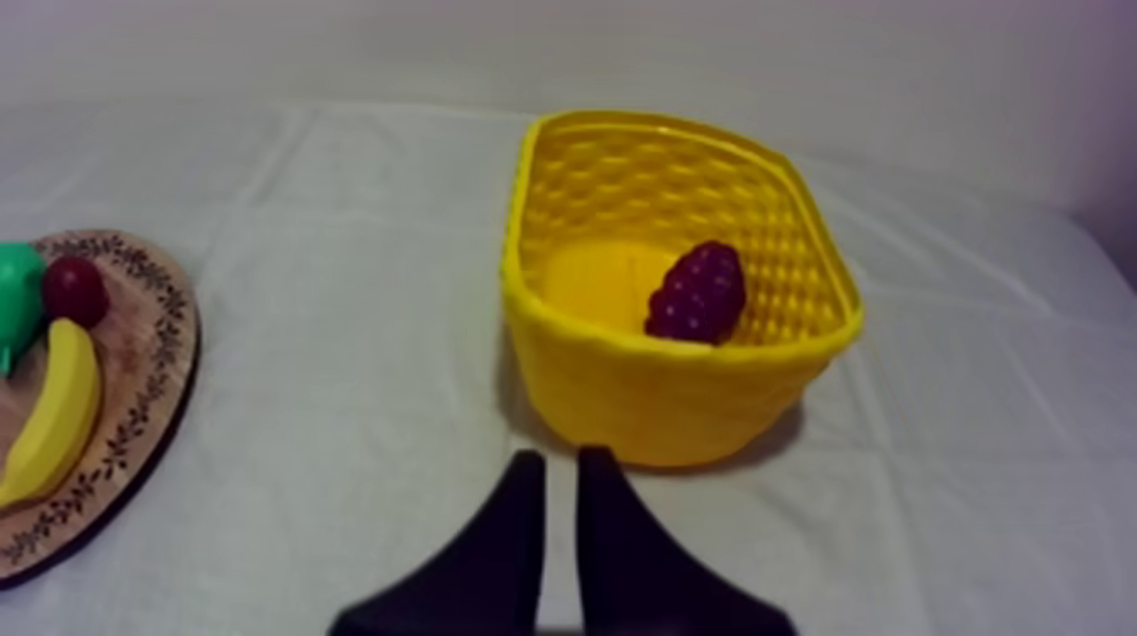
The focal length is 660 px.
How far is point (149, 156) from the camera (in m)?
0.51
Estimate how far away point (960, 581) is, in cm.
31.3
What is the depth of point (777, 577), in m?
0.31
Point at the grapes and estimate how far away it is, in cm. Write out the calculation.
Position in the image: (697, 291)
Edge pixels: (663, 284), (744, 299)
Apparent size = √((744 − 663)² + (299 − 284)²) = 82 px
Real size ≈ 5.1 cm
Distance = focal length × real size ÷ apparent size = 660 × 5.1 ÷ 82 = 41.0 cm
